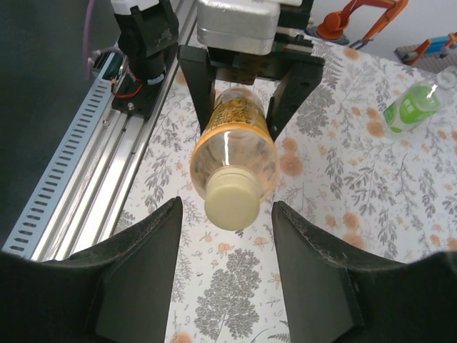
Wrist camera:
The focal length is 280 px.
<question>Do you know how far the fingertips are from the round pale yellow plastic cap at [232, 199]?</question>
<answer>0.6 centimeters.</answer>
